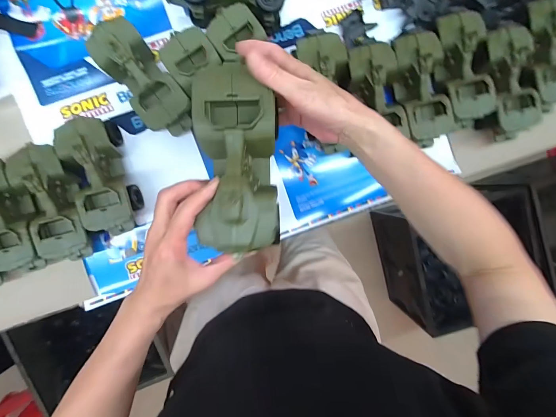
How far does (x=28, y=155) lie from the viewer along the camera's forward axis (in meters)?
0.437

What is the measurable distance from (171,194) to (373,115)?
201 mm

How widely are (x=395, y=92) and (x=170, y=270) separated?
0.478 meters

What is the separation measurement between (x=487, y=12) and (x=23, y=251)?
0.876 metres

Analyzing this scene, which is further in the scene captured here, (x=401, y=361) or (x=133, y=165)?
(x=133, y=165)

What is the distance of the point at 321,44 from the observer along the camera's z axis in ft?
1.491

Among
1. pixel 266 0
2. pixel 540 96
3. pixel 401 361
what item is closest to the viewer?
pixel 401 361

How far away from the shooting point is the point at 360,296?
1.693ft

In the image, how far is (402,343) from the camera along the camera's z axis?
119.2cm

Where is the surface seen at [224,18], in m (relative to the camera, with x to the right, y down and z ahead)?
(-0.083, -0.292, 0.446)

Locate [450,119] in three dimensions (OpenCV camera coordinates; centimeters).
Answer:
(28.7, -14.8, 48.4)

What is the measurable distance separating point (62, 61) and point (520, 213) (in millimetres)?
1301

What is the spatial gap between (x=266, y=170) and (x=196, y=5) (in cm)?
33.3

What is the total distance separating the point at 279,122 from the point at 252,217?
0.131 metres

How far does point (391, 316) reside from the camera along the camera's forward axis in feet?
4.077

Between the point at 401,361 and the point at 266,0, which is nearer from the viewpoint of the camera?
the point at 401,361

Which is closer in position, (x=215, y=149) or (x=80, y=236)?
(x=215, y=149)

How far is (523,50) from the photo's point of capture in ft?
1.509

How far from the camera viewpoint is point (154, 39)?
500 millimetres

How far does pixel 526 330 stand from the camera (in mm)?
232

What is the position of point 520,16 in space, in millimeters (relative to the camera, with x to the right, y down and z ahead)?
(436, -347, 523)

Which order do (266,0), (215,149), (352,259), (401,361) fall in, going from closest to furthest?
(401,361) < (215,149) < (266,0) < (352,259)

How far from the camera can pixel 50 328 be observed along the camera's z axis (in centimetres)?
101.3
